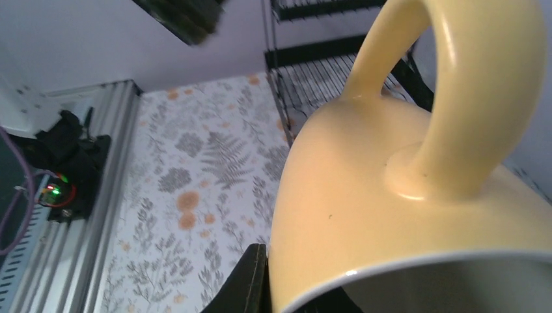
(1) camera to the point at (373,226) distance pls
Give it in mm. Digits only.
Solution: 61
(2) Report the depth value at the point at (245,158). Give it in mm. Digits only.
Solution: 545
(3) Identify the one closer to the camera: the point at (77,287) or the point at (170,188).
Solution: point at (77,287)
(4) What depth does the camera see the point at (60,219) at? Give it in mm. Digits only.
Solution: 479
